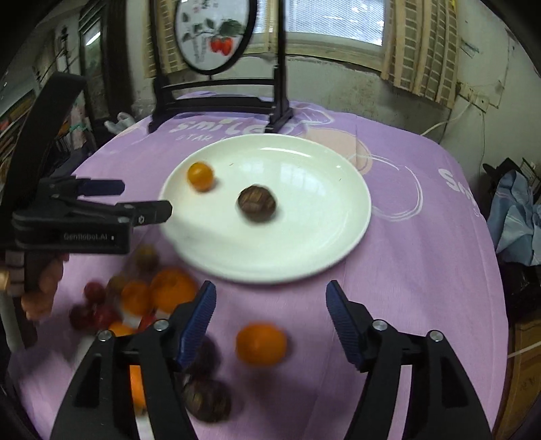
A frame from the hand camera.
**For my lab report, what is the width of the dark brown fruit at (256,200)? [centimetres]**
Approx. 3.8 centimetres.

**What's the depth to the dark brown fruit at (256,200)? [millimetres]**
Approx. 225 millimetres.

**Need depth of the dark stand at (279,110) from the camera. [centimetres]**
Approx. 38.0 centimetres.

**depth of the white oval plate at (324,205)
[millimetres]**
Approx. 255 millimetres.

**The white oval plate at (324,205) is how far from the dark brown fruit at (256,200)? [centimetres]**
Approx. 8.8 centimetres.

